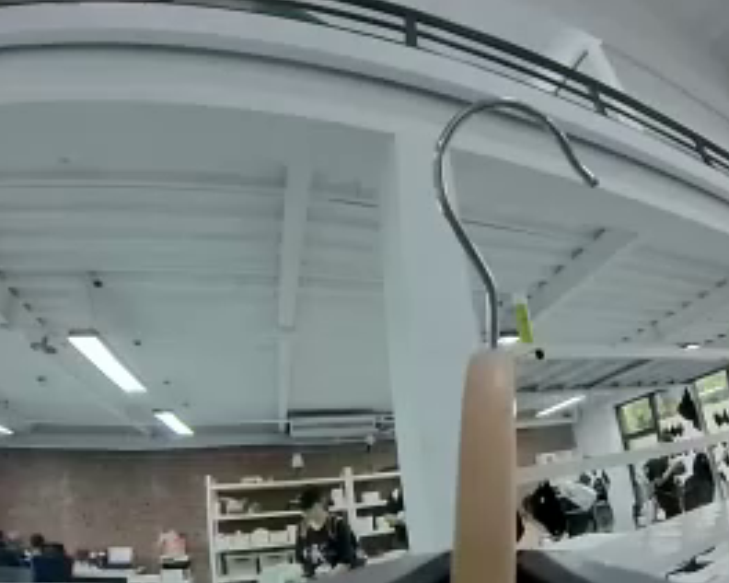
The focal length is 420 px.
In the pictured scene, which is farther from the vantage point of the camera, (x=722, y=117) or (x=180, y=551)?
(x=180, y=551)

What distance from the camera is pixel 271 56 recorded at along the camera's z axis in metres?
1.565

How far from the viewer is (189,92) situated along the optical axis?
143.8 cm

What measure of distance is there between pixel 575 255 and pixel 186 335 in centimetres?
312.7

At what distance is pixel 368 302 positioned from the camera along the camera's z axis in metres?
3.156

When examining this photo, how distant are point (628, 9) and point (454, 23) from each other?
9.187ft

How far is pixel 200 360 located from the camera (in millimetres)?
4001

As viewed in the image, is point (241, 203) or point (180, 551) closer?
point (241, 203)

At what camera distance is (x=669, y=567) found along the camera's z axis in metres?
0.988

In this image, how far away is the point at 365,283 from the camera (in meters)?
2.941

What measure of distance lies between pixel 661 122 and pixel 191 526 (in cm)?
695.6

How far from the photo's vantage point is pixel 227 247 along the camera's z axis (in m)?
2.593

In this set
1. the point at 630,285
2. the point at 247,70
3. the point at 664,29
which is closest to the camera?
the point at 247,70

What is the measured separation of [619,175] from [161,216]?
7.850ft

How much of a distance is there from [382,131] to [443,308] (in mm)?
723

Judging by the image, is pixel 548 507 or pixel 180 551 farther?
pixel 180 551

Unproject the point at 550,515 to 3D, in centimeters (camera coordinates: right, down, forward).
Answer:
(80.3, 102.5, 159.3)

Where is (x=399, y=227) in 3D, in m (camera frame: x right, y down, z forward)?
(0.104, -0.202, 1.345)

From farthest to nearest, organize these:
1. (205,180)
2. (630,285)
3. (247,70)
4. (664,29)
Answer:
(664,29) → (630,285) → (205,180) → (247,70)

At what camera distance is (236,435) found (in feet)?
19.043

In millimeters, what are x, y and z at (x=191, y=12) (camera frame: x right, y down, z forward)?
(-705, -1049, 1518)

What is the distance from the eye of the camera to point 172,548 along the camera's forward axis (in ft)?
16.606

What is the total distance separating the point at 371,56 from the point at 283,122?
0.436 metres
